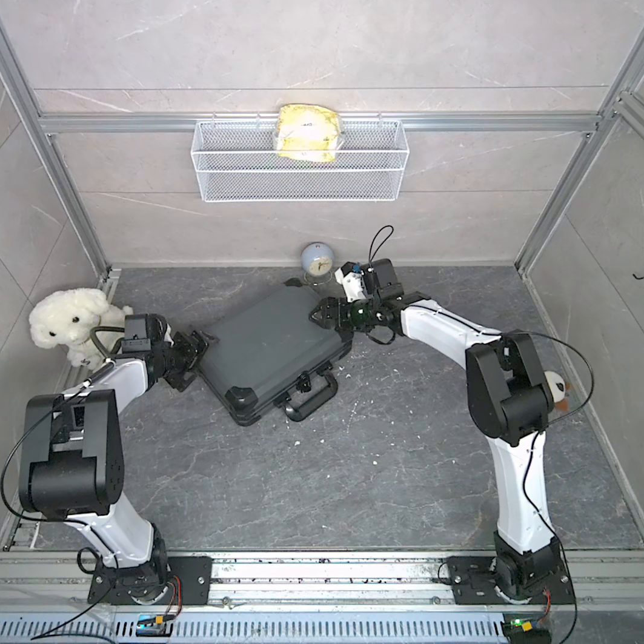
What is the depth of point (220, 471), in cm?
87.8
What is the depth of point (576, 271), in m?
1.051
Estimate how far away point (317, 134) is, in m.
0.874
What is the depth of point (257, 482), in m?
0.864
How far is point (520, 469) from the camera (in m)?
0.602
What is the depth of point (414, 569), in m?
0.769
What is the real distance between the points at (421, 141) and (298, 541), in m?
0.863
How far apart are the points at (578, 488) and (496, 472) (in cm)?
34.0
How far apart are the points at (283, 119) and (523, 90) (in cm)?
49.4
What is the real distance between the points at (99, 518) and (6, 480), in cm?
12.2
